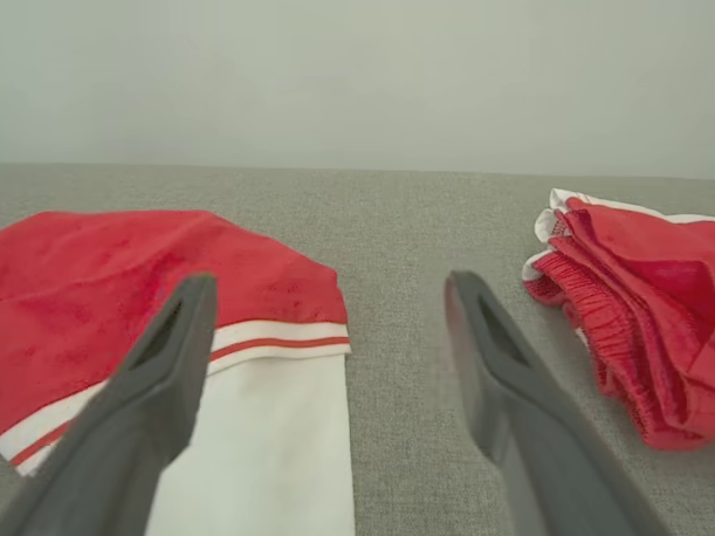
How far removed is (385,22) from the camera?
544 millimetres

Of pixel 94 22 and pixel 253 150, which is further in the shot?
pixel 253 150

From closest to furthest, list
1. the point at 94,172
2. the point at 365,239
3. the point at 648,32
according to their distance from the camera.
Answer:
the point at 365,239, the point at 94,172, the point at 648,32

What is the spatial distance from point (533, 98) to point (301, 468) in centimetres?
47.9

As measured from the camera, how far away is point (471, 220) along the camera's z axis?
388 mm

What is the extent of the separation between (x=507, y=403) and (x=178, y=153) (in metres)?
0.62

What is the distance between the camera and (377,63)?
1.870 feet

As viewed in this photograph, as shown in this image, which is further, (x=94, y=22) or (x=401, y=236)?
(x=94, y=22)

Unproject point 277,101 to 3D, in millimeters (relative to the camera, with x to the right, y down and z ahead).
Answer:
(-85, -177, 599)

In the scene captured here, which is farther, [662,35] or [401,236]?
[662,35]

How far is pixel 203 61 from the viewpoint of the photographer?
57.5 centimetres

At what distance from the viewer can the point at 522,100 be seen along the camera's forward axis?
586mm

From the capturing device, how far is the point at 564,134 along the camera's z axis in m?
0.61

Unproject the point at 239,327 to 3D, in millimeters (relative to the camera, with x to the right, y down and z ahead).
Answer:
(-50, 25, 247)

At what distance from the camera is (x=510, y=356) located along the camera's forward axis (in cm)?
9.0

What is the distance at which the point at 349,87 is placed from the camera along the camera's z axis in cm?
58.6

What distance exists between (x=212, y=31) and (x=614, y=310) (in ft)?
1.55

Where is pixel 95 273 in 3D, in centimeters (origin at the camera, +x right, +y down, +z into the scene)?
(-12.1, 0.2, 26.3)

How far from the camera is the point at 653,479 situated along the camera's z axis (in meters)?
0.24

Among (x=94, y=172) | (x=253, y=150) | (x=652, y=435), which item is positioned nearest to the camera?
(x=652, y=435)

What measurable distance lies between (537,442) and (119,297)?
21.3 centimetres

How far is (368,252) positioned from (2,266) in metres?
0.19

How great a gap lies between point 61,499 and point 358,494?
0.18 meters
